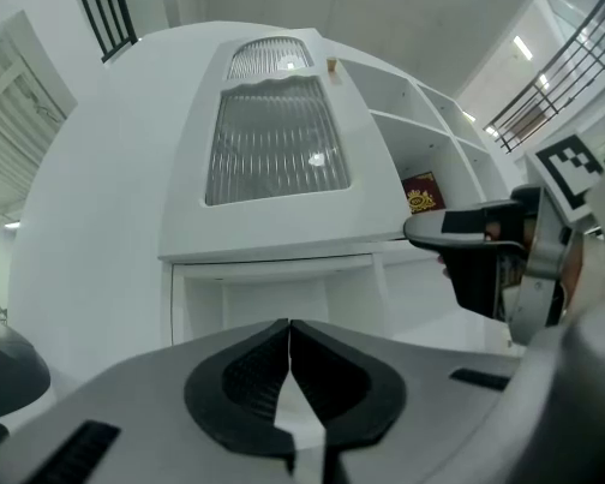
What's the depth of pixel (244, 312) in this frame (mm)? 410
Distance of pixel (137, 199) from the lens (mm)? 439
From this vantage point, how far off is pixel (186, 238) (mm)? 191
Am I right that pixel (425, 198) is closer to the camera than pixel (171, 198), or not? no
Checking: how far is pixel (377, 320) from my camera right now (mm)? 248
